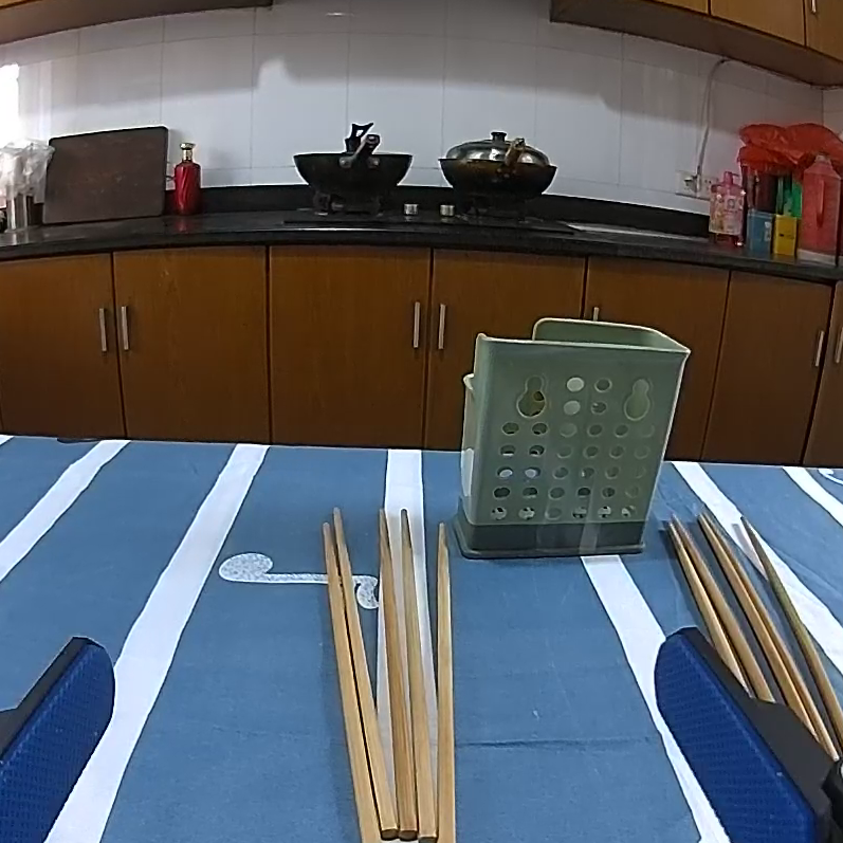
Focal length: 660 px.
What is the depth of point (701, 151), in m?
1.89
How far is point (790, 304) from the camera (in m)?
1.53
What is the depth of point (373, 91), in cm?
180.8
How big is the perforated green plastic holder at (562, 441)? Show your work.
Actual size ≈ 15.7 cm
Opposite edges: (558, 557), (581, 320)
Size in the image = sqrt((581 - 558)^2 + (557 - 320)^2) = 238 px
